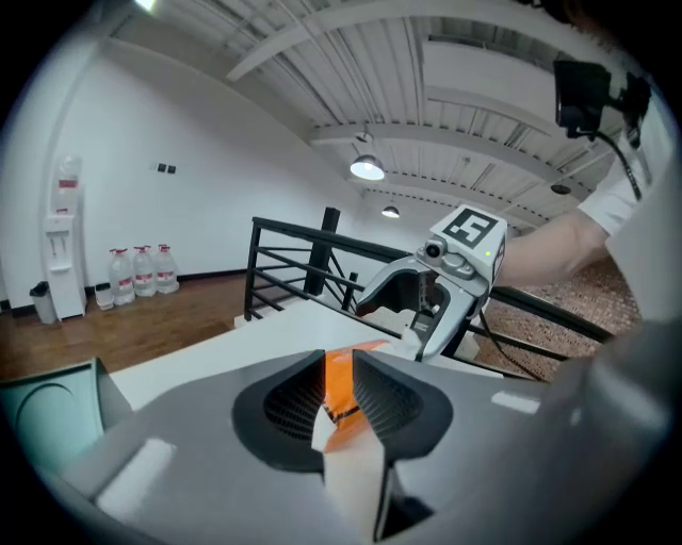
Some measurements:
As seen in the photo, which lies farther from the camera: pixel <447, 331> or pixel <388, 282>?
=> Pixel <388, 282> lies farther out.
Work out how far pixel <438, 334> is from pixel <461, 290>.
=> It's about 55 mm.
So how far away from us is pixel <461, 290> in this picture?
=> Estimated at 138 mm.
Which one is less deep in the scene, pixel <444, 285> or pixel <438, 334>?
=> Pixel <438, 334> is nearer the lens.
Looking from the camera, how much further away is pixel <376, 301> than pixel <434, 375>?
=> Close to 128 mm.
